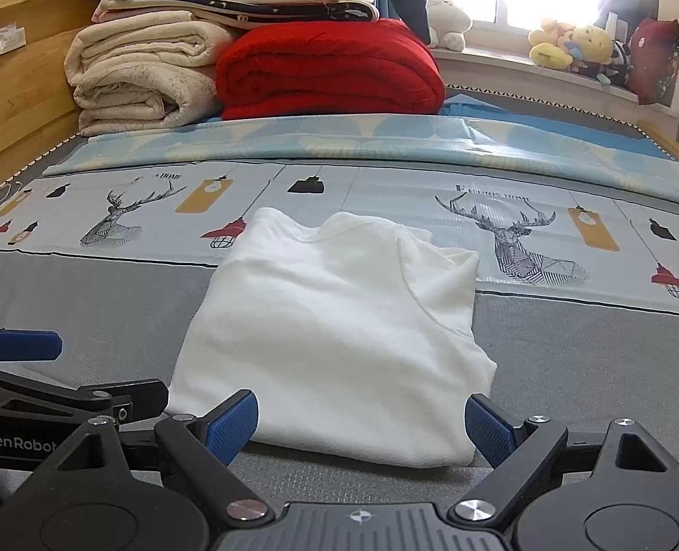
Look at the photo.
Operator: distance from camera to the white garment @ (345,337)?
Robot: 27.5 cm
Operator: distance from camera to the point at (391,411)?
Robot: 24.2 cm
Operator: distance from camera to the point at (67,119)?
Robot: 101.5 cm
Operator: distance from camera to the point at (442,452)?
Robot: 21.9 cm
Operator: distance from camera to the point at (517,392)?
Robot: 28.3 cm
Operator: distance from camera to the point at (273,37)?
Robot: 79.6 cm
